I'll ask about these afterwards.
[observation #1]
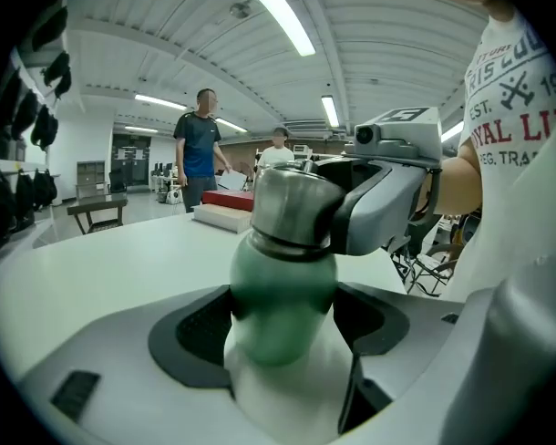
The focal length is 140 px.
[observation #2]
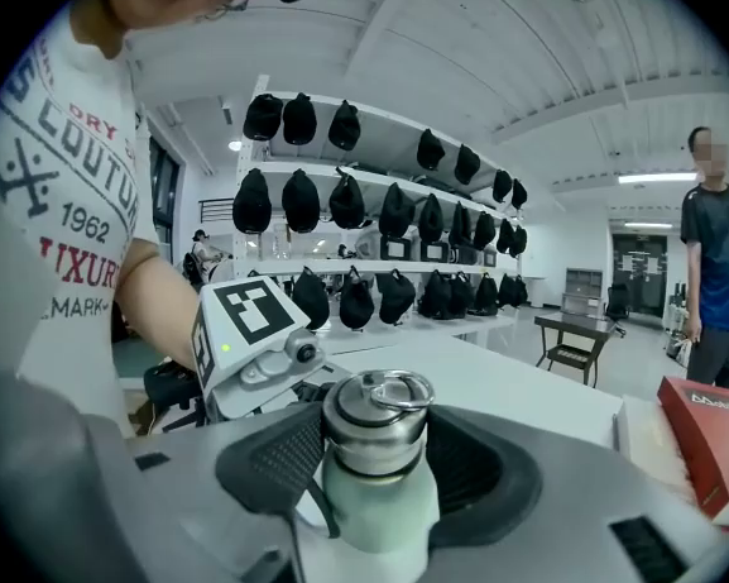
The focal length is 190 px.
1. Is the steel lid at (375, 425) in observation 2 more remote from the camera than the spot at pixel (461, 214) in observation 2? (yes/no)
No
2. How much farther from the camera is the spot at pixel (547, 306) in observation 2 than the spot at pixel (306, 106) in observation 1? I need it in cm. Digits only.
57.1
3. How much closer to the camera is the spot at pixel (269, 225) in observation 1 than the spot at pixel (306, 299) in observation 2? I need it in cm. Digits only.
59.8
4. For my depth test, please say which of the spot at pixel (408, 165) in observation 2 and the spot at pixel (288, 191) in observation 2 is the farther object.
spot at pixel (408, 165) in observation 2
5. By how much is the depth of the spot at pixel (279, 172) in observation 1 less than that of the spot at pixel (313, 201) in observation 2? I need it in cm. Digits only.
61.1
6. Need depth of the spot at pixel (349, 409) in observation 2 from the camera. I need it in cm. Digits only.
7.7
